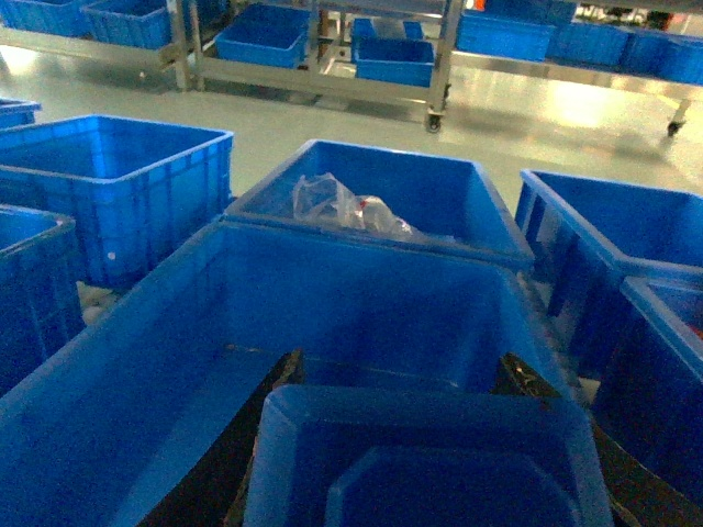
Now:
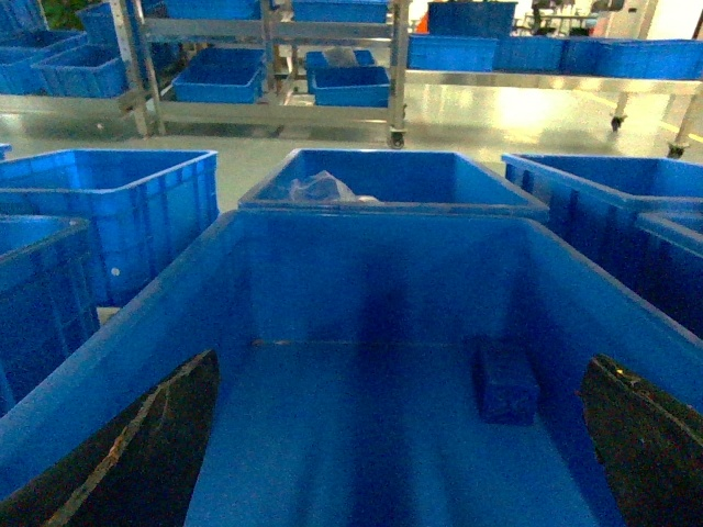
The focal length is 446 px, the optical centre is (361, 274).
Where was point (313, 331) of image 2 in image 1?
[284, 344]
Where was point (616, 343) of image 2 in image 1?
hidden
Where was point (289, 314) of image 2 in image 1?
[263, 326]
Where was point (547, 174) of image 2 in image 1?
[556, 206]
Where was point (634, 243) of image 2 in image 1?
[616, 304]
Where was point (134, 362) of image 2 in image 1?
[67, 400]
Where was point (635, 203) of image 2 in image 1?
[624, 265]
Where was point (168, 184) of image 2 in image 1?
[174, 171]
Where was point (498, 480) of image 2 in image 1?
out of view
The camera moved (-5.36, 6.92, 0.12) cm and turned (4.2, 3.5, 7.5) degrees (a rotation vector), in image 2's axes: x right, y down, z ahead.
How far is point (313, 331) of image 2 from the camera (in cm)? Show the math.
In image 1: (284, 344)
Lens distortion: small
Corrected for the turn = (284, 344) rotated by (-4.2, -3.5, -7.5) degrees = (267, 391)
Shift in y = 391 − 331 = 60 px
Pixels from centre = 391 − 274 = 117 px
Depth = (focal length × move down − pixels from centre × move ahead) ÷ shift = (446 × 6.92 − 117 × 0.12) ÷ 60 = (3086.32 − 14.04) ÷ 60 = 3072.28 ÷ 60 = 51.2 cm
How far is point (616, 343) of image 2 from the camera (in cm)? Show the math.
In image 1: hidden, so can't triangulate
Depth by eye ≈ 29.5 cm
